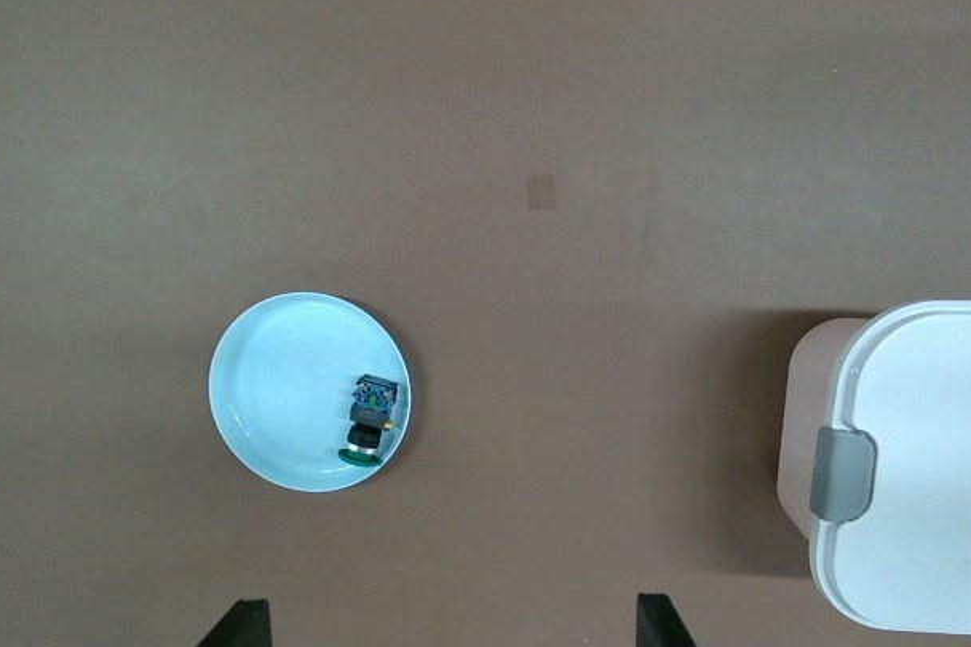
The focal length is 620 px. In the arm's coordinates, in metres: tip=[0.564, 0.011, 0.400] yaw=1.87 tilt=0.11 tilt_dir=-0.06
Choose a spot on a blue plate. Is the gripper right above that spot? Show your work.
Blue plate: pixel (291, 358)
Where the gripper would land: (502, 356)
Error right in the picture ~ -0.194 m
Error up in the picture ~ 0.002 m
Picture right, in the arm's axes = (cos(yaw), sin(yaw)) = (cos(1.87), sin(1.87)) = (-0.295, 0.956)
Picture up, in the arm's axes = (-sin(yaw), cos(yaw)) = (-0.956, -0.295)
Move = error right * picture right + error up * picture up = -0.194 * (-0.295, 0.956) + 0.002 * (-0.956, -0.295) = (0.055, -0.186) m
Goal = tip + move = (0.564, 0.011) + (0.055, -0.186) = (0.619, -0.175) m
Distance to move = sqrt(0.055**2 + (-0.186)**2) = 0.194 m
Lined up (within 0.02 m)? 0.194 >= 0.02, so no
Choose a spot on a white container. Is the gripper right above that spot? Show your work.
White container: pixel (895, 502)
Where the gripper would land: (502, 356)
Error right in the picture ~ 0.272 m
Error up in the picture ~ -0.081 m
Picture right, in the arm's axes = (cos(yaw), sin(yaw)) = (cos(1.87), sin(1.87)) = (-0.295, 0.956)
Picture up, in the arm's axes = (-sin(yaw), cos(yaw)) = (-0.956, -0.295)
Move = error right * picture right + error up * picture up = 0.272 * (-0.295, 0.956) + (-0.081) * (-0.956, -0.295) = (-0.003, 0.284) m
Goal = tip + move = (0.564, 0.011) + (-0.003, 0.284) = (0.561, 0.295) m
Distance to move = sqrt((-0.003)**2 + 0.284**2) = 0.284 m
Lined up (within 0.02 m)? 0.284 >= 0.02, so no
